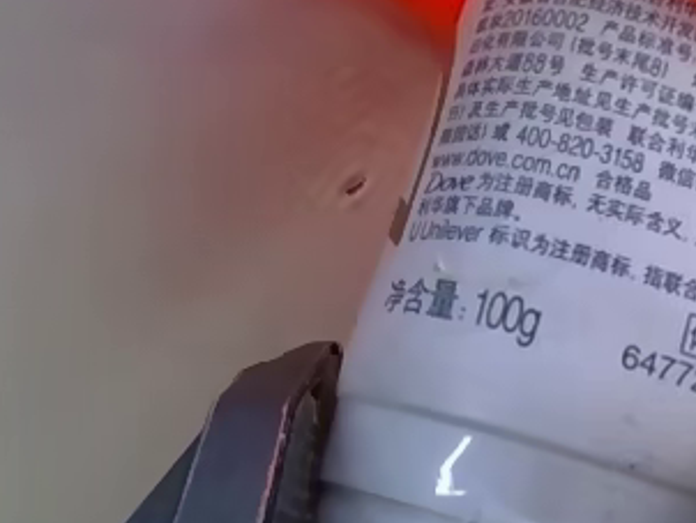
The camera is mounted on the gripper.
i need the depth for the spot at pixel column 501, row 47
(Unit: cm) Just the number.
8.4
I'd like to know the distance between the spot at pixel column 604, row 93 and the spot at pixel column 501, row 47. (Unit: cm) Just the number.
1.2
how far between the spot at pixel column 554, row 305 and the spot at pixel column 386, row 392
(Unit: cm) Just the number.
1.6
